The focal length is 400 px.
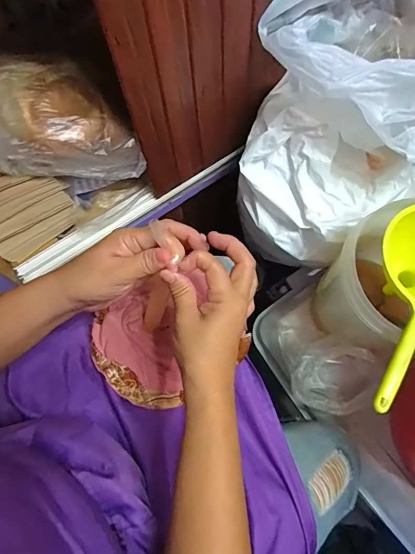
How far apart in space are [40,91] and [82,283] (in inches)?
9.96

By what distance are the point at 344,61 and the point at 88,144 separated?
290 millimetres

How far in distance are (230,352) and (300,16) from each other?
38.0cm

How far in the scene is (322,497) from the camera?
45.2 centimetres

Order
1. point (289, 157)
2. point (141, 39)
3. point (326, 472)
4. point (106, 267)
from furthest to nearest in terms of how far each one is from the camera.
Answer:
point (289, 157)
point (326, 472)
point (141, 39)
point (106, 267)

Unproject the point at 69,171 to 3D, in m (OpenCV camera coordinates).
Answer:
(-0.163, -0.127, 0.489)

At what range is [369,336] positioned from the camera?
0.520 m

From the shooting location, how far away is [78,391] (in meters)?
0.443

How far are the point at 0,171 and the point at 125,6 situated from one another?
276 mm

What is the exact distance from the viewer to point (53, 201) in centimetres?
52.9

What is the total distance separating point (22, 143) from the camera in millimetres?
446

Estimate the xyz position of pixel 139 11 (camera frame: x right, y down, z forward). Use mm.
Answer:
(-58, -231, 349)

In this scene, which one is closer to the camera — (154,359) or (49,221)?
(154,359)

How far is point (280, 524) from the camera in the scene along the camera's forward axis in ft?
1.399

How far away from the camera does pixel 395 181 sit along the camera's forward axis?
1.766 feet

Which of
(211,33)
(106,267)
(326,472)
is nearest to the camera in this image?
(106,267)

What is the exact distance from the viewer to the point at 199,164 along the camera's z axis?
0.576 metres

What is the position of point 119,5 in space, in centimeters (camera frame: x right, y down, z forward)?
(-7.2, -22.6, 33.4)

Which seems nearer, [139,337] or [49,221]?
[139,337]

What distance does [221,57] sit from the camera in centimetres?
45.6

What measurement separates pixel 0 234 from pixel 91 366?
0.208 m

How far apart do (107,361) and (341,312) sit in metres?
0.328

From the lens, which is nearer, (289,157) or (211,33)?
(211,33)
